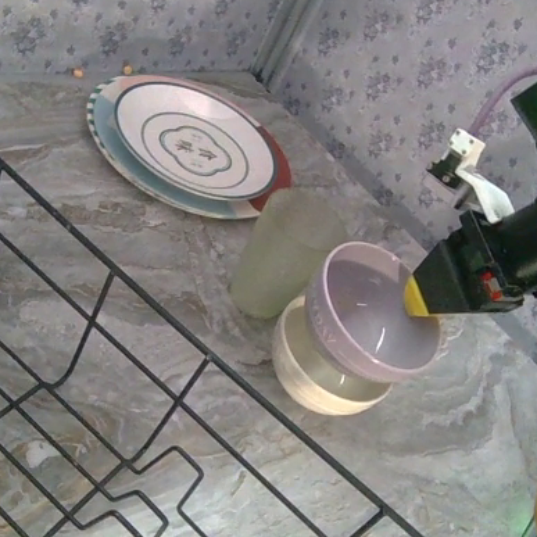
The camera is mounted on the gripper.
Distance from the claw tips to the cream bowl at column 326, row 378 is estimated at 36 centimeters.
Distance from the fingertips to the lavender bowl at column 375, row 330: 38 centimeters.
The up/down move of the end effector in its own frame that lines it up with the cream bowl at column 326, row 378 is 19 centimeters down.
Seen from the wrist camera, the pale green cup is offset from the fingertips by 2 centimeters to the right.
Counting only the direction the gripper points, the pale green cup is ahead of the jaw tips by 38 centimeters.
